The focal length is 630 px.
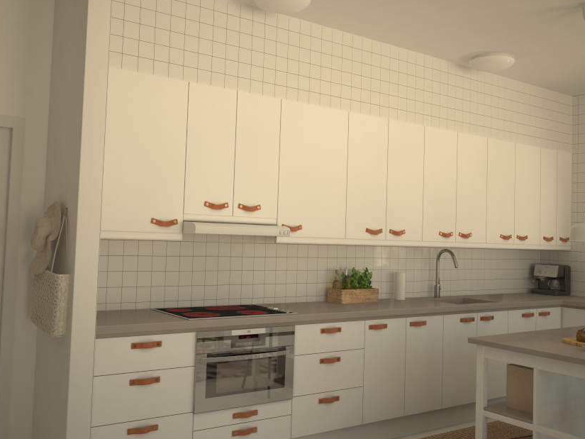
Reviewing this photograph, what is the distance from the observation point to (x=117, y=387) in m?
3.26

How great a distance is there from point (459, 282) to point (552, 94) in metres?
2.06

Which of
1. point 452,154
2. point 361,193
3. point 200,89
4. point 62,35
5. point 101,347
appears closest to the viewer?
point 101,347

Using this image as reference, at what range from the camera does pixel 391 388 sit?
4448mm

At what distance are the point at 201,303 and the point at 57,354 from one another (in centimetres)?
114

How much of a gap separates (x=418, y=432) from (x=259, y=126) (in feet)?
8.28

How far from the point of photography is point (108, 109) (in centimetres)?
345

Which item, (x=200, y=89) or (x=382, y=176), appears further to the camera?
(x=382, y=176)

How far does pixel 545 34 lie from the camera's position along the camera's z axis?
4.45 metres

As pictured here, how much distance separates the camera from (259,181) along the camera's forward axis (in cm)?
405

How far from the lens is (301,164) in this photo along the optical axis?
14.0 ft

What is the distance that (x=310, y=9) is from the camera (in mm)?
4075

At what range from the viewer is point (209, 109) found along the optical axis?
3834 mm

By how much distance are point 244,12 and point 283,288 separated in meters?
1.94

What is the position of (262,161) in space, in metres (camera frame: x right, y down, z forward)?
(-0.19, -0.38, 4.07)

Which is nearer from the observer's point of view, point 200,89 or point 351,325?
point 200,89

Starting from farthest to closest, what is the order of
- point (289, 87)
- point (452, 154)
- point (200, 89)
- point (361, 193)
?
point (452, 154)
point (361, 193)
point (289, 87)
point (200, 89)

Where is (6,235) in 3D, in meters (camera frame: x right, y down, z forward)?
(-1.59, 0.09, 3.46)

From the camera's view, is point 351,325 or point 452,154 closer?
point 351,325

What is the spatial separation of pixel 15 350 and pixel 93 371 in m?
0.65

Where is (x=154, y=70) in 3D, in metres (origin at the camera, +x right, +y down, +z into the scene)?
(-0.80, -0.87, 3.63)

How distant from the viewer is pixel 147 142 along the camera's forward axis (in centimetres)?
359

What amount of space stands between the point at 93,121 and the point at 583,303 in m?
4.44
